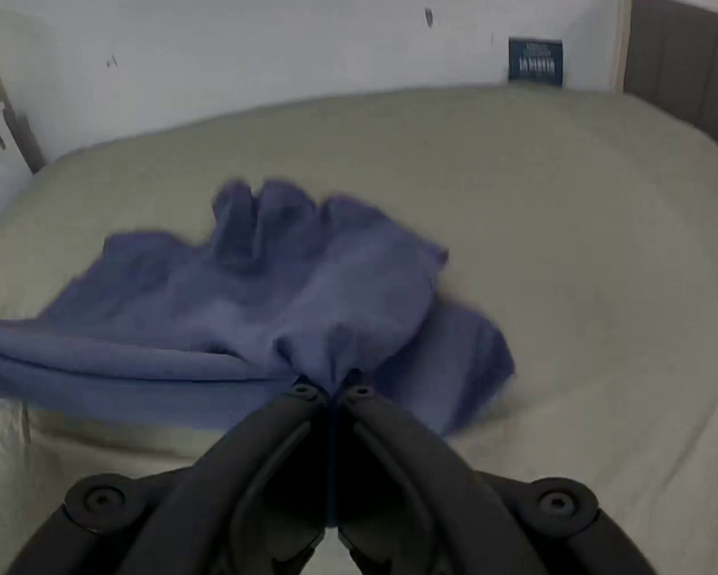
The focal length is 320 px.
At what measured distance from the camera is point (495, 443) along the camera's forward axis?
0.627 feet

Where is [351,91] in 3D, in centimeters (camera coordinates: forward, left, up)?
(76.5, 1.5, 52.5)

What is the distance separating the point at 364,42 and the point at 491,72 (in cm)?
36.1

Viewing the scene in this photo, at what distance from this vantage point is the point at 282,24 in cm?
61.9

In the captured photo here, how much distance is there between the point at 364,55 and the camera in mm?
687

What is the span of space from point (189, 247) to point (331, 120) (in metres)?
0.419

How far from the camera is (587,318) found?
0.770 feet

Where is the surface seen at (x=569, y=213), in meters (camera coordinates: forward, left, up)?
(0.318, -0.245, 0.075)

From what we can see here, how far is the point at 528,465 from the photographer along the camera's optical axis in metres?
0.177

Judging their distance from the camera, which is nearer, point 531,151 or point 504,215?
point 504,215

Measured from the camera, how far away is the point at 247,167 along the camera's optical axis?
48.9 cm

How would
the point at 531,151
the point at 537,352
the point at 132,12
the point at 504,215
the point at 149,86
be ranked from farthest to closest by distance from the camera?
1. the point at 149,86
2. the point at 132,12
3. the point at 531,151
4. the point at 504,215
5. the point at 537,352

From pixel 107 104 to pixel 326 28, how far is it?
31.38 inches

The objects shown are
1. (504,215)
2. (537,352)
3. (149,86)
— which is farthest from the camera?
(149,86)

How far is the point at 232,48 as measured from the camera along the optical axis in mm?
658

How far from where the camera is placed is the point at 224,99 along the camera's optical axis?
0.773m

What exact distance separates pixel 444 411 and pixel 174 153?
721 mm

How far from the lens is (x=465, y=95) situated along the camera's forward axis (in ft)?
2.069

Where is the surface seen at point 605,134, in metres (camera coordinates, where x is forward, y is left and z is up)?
(0.429, -0.454, 0.248)

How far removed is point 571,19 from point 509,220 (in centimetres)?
79.8

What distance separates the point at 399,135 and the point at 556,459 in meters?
0.500

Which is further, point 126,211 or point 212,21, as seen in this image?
point 212,21
